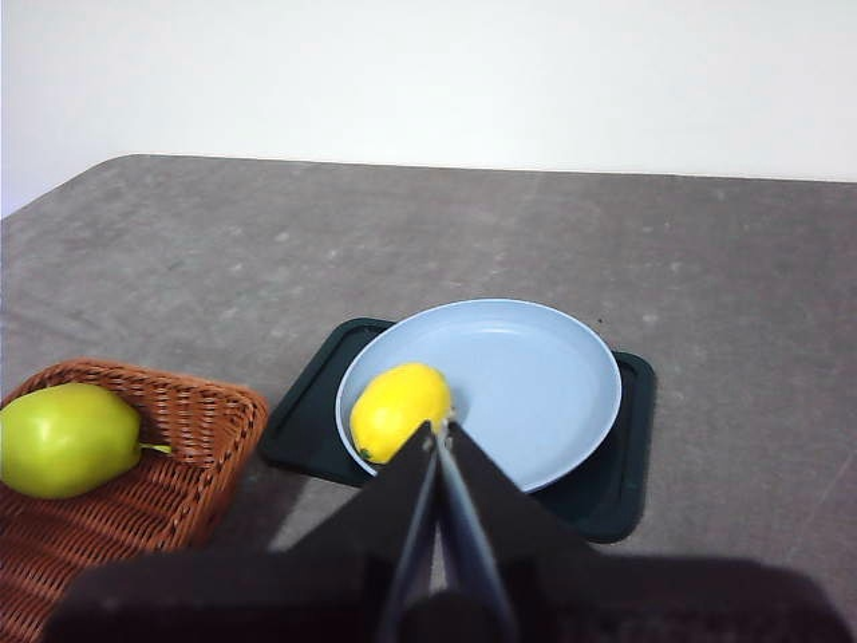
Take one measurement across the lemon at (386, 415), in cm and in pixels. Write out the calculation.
Physical span ~ 7.1 cm
Endpoints: (352, 437), (444, 379)
Span in the image = sqrt((444 - 352)**2 + (437 - 379)**2) = 109 px
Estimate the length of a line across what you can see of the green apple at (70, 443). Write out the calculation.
Physical span ~ 7.3 cm
Endpoints: (70, 383), (70, 496)
Span in the image = 496 - 383 = 113 px
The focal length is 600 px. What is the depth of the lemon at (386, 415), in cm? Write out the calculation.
Distance from the camera = focal length * physical span / span in the image = 600 * 7.1 / 109 = 39.1 cm
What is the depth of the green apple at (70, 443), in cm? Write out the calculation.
Distance from the camera = focal length * physical span / span in the image = 600 * 7.3 / 113 = 38.8 cm
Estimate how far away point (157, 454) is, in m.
0.437
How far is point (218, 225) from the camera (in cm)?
74.2
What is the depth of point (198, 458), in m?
0.425
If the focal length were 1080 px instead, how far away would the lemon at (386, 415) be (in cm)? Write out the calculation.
Distance from the camera = focal length * physical span / span in the image = 1080 * 7.1 / 109 = 70.3 cm
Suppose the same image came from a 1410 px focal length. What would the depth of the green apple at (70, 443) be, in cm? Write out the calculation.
Distance from the camera = focal length * physical span / span in the image = 1410 * 7.3 / 113 = 91.1 cm
